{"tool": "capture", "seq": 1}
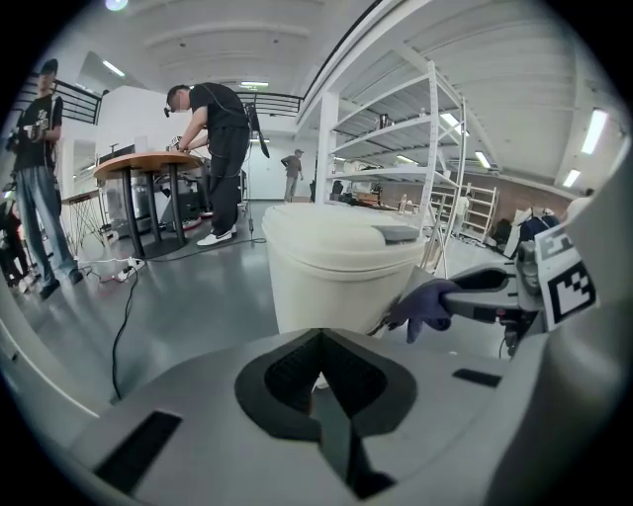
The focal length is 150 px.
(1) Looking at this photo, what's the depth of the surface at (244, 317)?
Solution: about 0.520 m
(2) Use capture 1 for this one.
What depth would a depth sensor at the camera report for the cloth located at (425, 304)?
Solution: about 0.167 m
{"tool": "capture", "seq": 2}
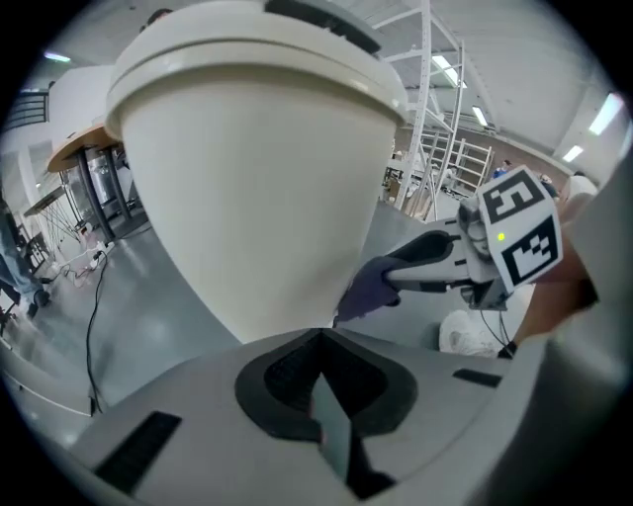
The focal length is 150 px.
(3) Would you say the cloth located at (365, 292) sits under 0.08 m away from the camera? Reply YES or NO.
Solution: NO
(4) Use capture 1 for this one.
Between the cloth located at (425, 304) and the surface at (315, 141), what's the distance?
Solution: about 6.357 m
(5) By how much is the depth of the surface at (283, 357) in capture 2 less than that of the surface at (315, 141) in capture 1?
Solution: 4.770 m
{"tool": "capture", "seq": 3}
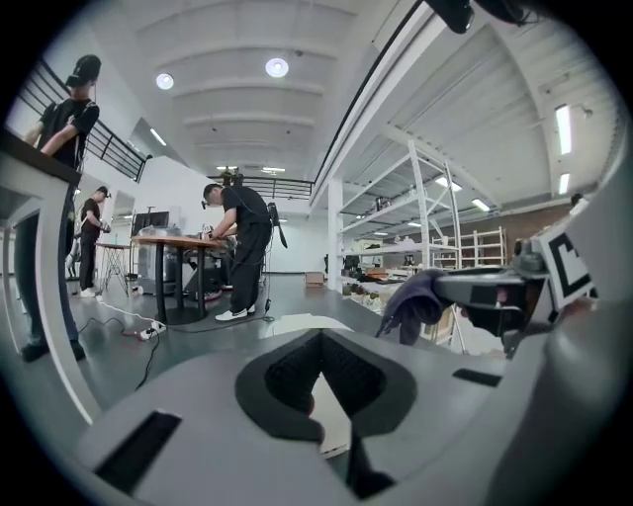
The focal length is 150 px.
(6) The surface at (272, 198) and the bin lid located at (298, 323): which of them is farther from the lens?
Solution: the surface at (272, 198)
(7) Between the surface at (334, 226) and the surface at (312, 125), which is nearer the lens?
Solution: the surface at (334, 226)
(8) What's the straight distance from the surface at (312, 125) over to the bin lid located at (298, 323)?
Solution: about 6.513 m
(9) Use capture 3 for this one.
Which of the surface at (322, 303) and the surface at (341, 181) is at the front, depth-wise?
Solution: the surface at (322, 303)
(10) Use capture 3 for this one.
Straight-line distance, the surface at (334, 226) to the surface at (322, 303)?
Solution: about 1.515 m
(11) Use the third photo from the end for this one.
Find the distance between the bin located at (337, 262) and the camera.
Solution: about 0.125 m
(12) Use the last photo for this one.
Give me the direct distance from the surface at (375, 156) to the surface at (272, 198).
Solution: about 3.676 m
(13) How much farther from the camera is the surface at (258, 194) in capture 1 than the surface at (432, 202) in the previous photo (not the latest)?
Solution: 3.834 m
